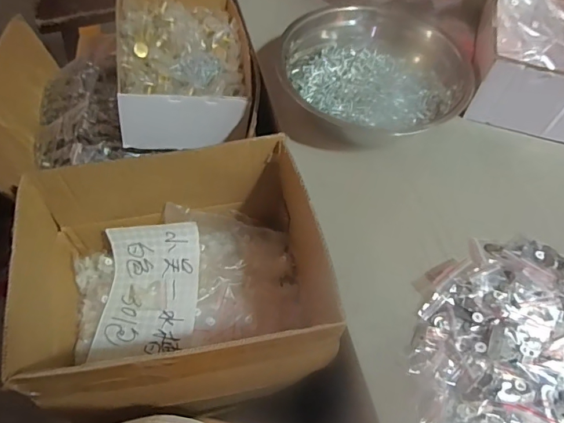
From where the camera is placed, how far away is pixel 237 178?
0.574 meters

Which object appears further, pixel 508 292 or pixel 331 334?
pixel 508 292

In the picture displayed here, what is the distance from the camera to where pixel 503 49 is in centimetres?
60.4

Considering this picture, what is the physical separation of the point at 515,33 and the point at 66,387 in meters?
0.715

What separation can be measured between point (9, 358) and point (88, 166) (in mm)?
220

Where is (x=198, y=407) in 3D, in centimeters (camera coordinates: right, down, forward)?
(-9.3, 21.5, 47.1)

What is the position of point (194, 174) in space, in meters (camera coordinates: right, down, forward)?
(-0.112, -0.047, 0.556)

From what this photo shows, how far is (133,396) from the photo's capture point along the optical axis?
1.455ft

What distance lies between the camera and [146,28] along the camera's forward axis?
0.736 metres

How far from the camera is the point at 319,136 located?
22.74 inches

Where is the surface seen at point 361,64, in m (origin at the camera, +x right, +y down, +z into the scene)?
(0.112, -0.209, 0.639)

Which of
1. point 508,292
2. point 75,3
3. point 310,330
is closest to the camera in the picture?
point 310,330

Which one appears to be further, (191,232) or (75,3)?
(75,3)

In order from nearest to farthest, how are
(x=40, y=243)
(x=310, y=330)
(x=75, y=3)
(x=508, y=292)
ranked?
(x=310, y=330)
(x=508, y=292)
(x=40, y=243)
(x=75, y=3)

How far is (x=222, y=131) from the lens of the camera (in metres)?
0.660

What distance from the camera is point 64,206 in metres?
0.542

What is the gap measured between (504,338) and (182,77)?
547mm

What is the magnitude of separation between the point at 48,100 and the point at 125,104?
0.279 m

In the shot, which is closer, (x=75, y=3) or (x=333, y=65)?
(x=333, y=65)

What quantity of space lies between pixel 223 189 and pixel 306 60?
0.750 ft

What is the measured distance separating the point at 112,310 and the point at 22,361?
170 millimetres

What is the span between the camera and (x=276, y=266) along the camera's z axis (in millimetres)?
635

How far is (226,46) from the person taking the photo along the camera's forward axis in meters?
0.736
